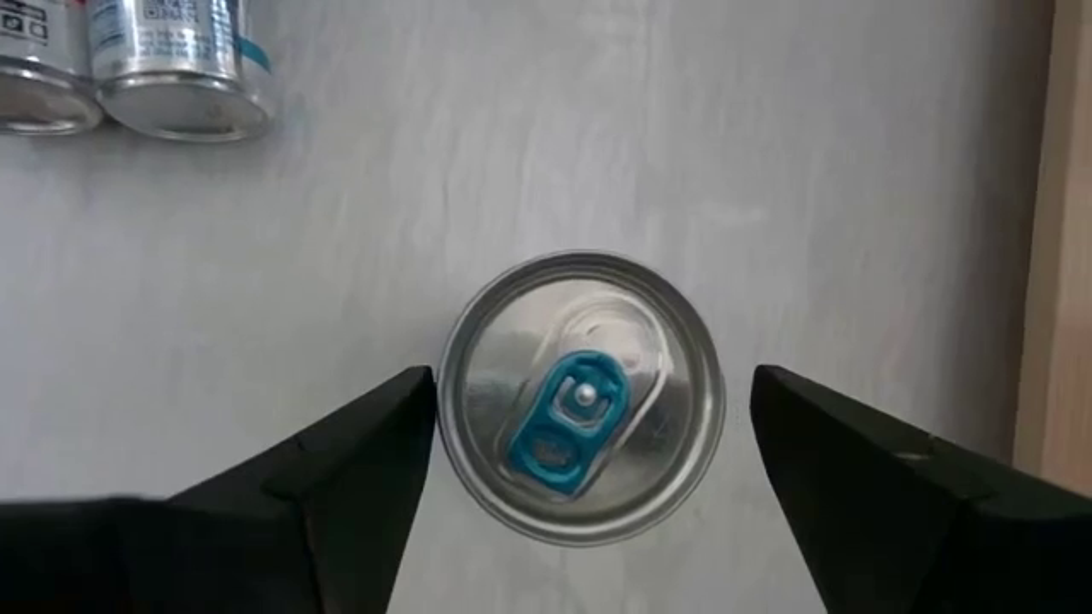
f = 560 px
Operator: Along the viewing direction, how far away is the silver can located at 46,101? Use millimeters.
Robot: I'd say 175 millimeters.
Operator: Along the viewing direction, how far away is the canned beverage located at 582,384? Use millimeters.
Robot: I'd say 97 millimeters.
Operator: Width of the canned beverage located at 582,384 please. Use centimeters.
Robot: My estimate is 5.2 centimeters.
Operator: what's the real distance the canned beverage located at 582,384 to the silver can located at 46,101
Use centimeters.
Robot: My estimate is 19.9 centimeters.
